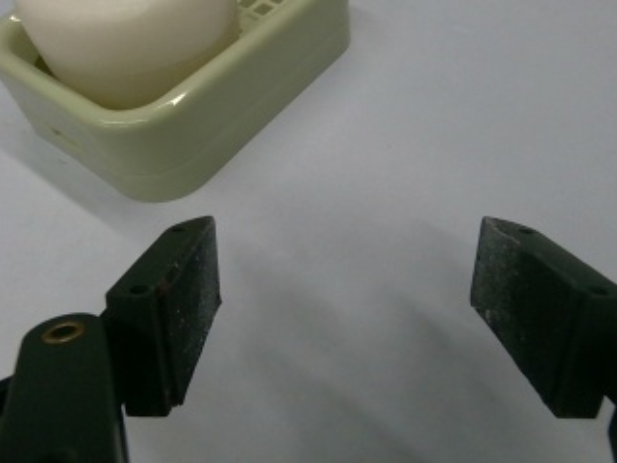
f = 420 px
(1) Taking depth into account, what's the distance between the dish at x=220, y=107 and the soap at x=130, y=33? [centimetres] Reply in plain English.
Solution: My estimate is 3 cm.
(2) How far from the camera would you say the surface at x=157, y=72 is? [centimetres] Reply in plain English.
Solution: I'd say 12 cm.
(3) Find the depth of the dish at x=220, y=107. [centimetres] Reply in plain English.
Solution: It's 13 cm away.
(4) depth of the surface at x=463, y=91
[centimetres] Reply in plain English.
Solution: It's roughly 17 cm from the lens.
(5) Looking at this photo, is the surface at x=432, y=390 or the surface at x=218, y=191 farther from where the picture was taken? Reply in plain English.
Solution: The farther one is the surface at x=218, y=191.
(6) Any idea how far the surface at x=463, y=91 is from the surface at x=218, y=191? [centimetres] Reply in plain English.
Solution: That's roughly 10 cm.
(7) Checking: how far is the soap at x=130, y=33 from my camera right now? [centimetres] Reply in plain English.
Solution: The camera is 12 cm from the soap at x=130, y=33.
